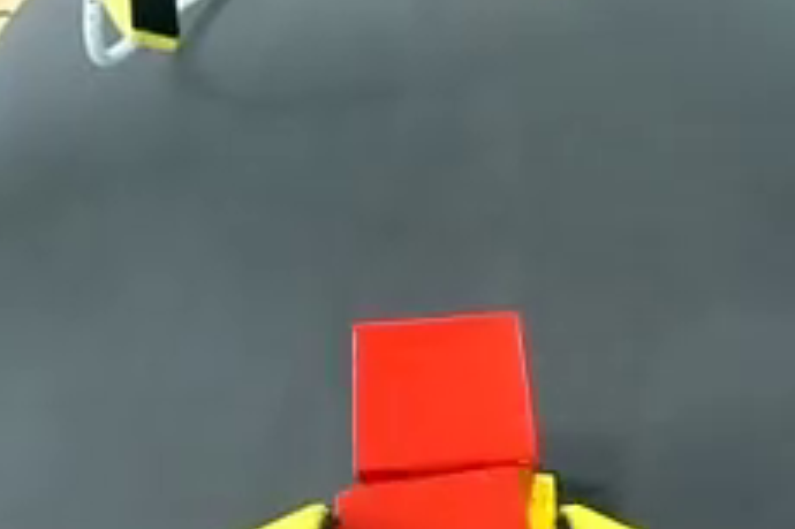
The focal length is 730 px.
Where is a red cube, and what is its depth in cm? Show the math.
Position in the image: (437, 382)
Edge pixels: (355, 403), (528, 388)
Size in the image = sqrt((528 - 355)^2 + (403 - 388)^2) = 174 px
True size: about 3.0 cm
Depth = focal length * true size / size in the image = 730 * 3.0 / 174 = 12.6 cm
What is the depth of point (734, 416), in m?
0.242
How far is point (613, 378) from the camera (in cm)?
25.5
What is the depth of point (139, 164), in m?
0.331
